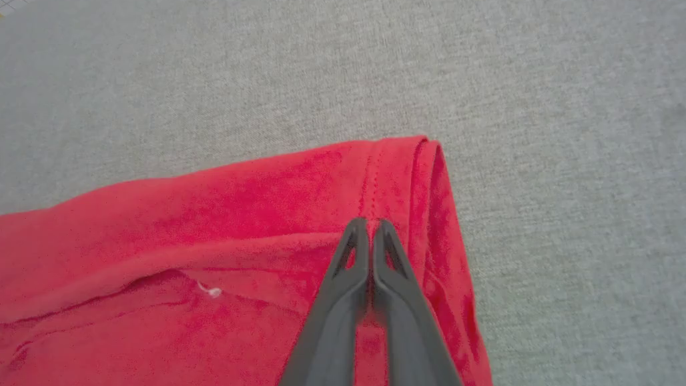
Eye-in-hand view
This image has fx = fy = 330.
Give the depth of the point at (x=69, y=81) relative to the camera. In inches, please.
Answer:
That's 9.3 inches.
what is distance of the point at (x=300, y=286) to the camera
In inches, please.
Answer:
Roughly 5.0 inches from the viewpoint.
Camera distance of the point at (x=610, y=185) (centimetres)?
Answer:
Close to 11.6 centimetres.
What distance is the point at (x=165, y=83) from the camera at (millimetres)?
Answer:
202 millimetres.
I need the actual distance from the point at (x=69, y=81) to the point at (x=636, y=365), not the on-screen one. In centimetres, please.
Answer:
Just about 34.5 centimetres.
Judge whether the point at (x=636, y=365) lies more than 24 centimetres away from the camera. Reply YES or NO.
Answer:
NO
